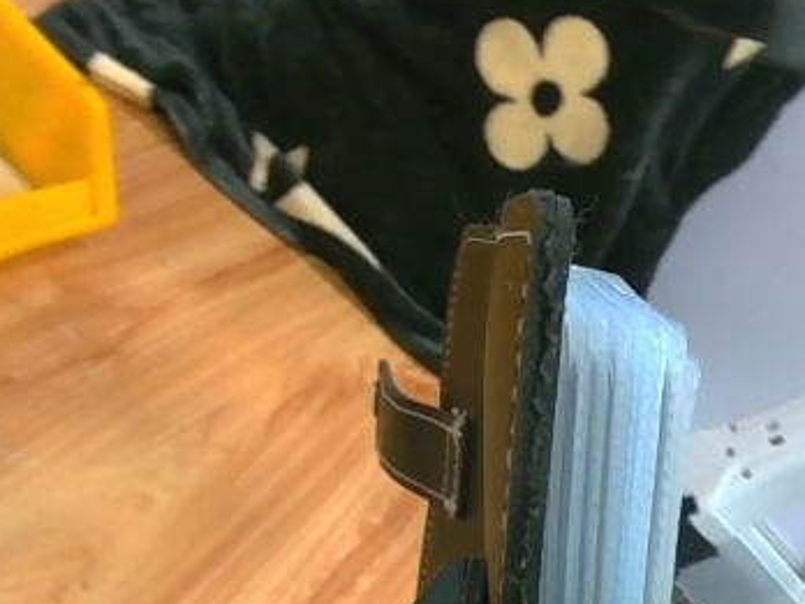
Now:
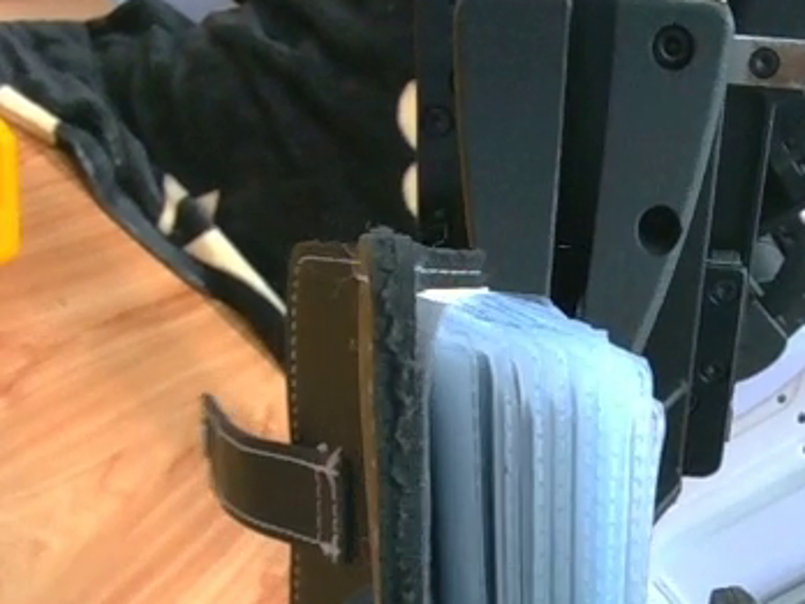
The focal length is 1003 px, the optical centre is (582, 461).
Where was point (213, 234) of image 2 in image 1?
[303, 190]
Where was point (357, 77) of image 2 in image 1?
[436, 23]
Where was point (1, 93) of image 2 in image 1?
[96, 62]
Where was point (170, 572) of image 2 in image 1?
[271, 522]
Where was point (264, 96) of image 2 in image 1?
[346, 47]
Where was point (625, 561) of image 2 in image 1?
moved
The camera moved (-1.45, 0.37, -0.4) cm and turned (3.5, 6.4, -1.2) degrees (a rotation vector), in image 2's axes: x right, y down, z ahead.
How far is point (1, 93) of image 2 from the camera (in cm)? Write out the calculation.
Match in image 1: (96, 62)
Lens distortion: too large to triangulate
Depth by eye ≈ 62.3 cm
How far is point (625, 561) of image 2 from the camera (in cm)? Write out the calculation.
Match in image 1: it moved, so can't triangulate
Depth by eye ≈ 10.0 cm
